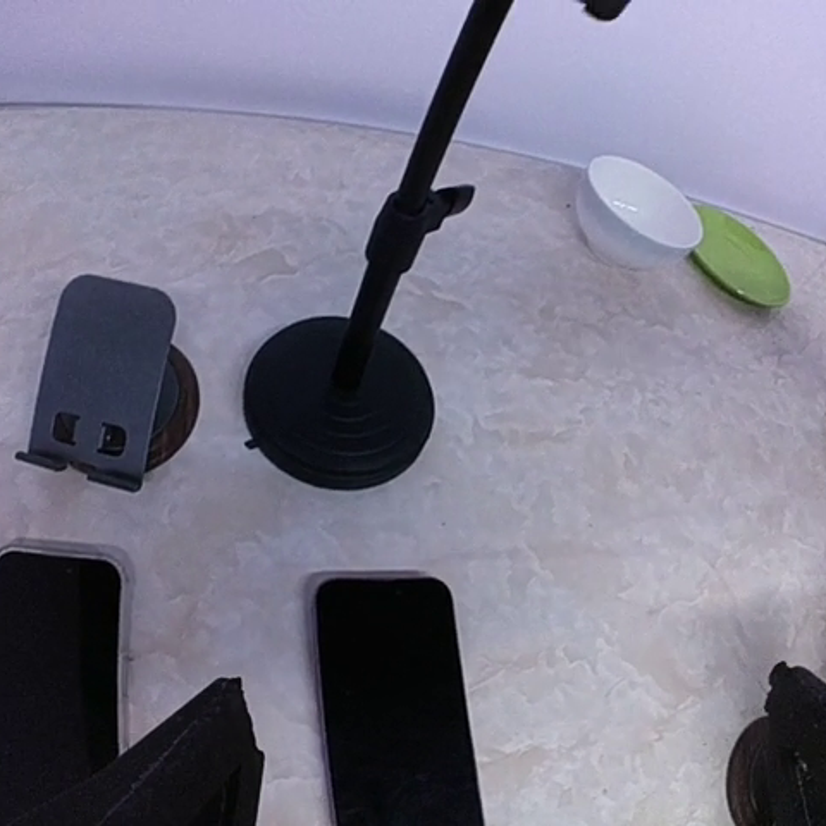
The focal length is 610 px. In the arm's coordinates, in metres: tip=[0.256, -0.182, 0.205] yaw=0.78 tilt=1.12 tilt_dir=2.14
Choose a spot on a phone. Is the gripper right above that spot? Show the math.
Phone: at (400, 747)
Where the gripper would land: (344, 756)
Gap right in the image ≈ 0.026 m
Gap up in the image ≈ 0.007 m
Image right, in the arm's axes = (cos(yaw), sin(yaw)) = (cos(0.78), sin(0.78)) = (0.711, 0.703)
Image up, in the arm's axes = (-sin(yaw), cos(yaw)) = (-0.703, 0.711)
Move = gap right × image right + gap up × image up = 0.026 × (0.711, 0.703) + 0.007 × (-0.703, 0.711) = (0.014, 0.023) m
Target = tip + move = (0.256, -0.182) + (0.014, 0.023) = (0.270, -0.159) m
Distance to move = √(0.014² + 0.023²) = 0.027 m
Lined up (within 0.02 m)? 0.027 ≥ 0.02, so no
